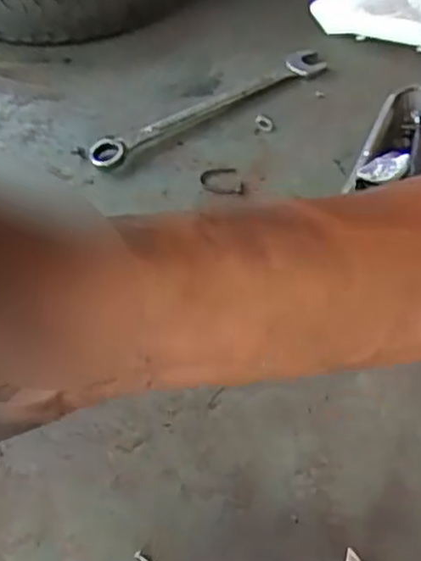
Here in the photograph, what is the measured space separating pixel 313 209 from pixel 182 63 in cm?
99.2

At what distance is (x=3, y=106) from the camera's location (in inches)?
43.80

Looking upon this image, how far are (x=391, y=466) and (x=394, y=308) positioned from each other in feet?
1.400

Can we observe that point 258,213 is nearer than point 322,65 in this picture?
Yes

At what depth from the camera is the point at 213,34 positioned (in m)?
1.140

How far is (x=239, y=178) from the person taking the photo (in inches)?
36.03

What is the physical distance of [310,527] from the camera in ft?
1.838

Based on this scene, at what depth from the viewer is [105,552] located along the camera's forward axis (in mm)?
552

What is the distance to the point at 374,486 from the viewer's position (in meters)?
0.574

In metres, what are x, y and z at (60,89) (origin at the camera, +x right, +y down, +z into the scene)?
(-0.242, -0.306, 1.152)

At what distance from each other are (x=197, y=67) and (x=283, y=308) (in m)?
1.017

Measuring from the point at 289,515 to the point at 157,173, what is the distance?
531 mm

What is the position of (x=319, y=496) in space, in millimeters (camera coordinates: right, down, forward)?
(99, 196, 573)

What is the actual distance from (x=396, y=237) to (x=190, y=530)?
1.440ft

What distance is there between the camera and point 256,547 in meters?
0.552

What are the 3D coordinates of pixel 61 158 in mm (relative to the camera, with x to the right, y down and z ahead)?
(-209, -168, 984)

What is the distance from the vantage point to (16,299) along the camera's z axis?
0.502 ft

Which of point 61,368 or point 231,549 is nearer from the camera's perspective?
point 61,368

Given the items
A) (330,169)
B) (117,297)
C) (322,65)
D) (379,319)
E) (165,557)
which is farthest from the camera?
(322,65)

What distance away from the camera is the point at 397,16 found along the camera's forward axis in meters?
1.078

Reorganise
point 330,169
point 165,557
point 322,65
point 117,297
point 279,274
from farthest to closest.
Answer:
1. point 322,65
2. point 330,169
3. point 165,557
4. point 279,274
5. point 117,297
